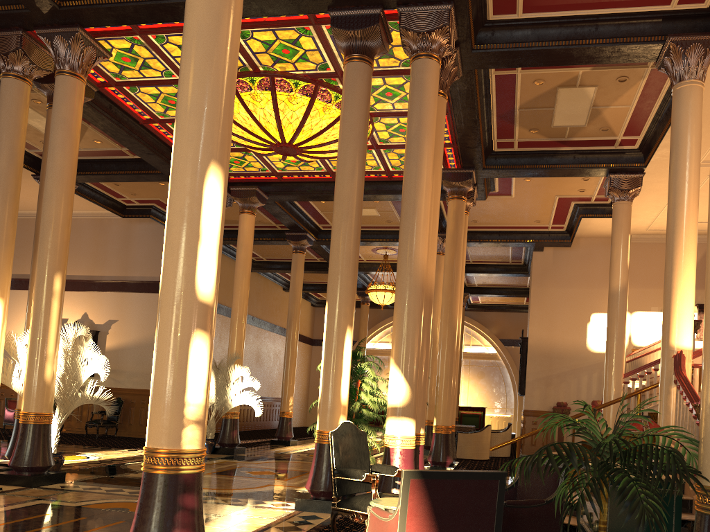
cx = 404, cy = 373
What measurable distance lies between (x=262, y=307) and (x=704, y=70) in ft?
61.7

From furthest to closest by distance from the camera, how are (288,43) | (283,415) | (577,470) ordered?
(283,415) > (288,43) > (577,470)

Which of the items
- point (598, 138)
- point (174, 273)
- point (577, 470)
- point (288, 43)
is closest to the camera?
point (577, 470)

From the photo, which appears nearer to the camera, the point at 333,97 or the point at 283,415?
the point at 333,97

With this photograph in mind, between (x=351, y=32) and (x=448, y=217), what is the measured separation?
16.6 feet

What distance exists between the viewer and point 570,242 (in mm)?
16309

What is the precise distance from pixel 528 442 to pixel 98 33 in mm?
13484

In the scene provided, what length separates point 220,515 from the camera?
6.37m

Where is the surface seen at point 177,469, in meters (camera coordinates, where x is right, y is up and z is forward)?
(-1.33, -0.57, 3.59)

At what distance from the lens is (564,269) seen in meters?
17.2

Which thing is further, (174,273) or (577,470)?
(174,273)

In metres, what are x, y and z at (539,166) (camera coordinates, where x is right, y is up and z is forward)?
(2.55, 3.94, 11.48)

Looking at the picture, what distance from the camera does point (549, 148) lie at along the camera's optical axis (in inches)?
442

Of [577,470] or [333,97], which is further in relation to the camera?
[333,97]

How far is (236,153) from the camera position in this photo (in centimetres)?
1222

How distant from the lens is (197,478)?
3.70 metres

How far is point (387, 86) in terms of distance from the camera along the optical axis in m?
9.33

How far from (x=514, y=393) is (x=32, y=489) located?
74.8ft

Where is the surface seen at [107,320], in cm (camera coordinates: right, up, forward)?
(-830, 149, 1690)

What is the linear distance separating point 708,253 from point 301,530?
4241 mm

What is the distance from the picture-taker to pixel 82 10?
742 cm

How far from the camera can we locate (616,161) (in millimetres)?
11211

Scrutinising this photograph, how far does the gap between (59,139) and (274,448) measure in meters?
9.06
